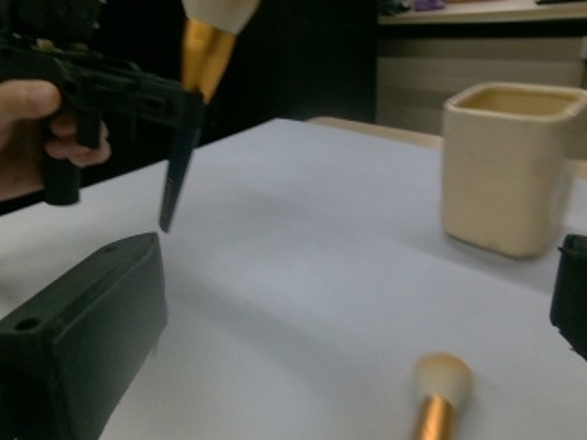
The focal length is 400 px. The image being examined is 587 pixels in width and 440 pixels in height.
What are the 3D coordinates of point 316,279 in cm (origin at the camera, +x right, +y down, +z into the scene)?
(1.8, 4.5, 30.1)

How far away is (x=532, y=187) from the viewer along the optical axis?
9.84 inches

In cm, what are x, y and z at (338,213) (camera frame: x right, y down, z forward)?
(4.4, -0.6, 38.3)

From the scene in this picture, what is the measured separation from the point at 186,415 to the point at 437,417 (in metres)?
0.131

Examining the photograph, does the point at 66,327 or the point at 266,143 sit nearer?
the point at 66,327

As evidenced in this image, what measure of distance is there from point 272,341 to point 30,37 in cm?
24.5

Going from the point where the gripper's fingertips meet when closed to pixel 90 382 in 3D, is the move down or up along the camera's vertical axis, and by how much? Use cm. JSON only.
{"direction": "down", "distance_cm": 2.0}

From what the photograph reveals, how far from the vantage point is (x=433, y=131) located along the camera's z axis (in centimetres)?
168.3

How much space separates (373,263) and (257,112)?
120.6cm

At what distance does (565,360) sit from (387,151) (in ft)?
1.122

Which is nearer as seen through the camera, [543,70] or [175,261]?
[175,261]

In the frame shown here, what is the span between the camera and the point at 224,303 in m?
0.294

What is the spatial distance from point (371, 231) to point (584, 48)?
1.285 metres

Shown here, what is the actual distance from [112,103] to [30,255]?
9.49 inches

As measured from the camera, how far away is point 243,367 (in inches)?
9.47

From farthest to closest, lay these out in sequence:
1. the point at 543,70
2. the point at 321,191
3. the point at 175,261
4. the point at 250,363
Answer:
the point at 543,70, the point at 321,191, the point at 175,261, the point at 250,363

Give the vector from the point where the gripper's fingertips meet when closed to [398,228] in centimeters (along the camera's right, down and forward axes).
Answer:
(7.7, 0.1, 23.5)

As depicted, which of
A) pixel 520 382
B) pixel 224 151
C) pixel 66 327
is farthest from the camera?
pixel 224 151

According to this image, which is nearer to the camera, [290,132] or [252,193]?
[252,193]

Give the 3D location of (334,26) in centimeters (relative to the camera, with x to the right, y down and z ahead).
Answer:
(13.8, -63.9, 130.4)

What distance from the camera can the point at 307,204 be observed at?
41.0cm

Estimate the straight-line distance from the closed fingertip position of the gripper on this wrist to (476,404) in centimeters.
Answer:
14.3

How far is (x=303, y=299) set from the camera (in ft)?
0.933

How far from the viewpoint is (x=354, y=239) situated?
341 millimetres

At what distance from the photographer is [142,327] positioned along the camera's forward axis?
0.081 meters

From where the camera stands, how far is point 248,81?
137.4 centimetres

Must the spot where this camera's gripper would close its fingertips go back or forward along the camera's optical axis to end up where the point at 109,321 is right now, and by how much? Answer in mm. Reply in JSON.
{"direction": "back", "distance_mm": 41}
